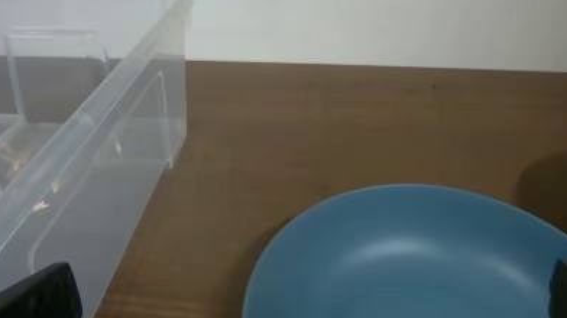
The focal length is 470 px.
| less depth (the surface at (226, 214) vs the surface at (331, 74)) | surface at (226, 214) |
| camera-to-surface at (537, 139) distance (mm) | 455 |
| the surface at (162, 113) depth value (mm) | 381 |
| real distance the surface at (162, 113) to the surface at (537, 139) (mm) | 358 |
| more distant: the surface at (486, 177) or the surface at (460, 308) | surface at (486, 177) |
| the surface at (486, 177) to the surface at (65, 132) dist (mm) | 336 |
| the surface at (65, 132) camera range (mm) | 228 |
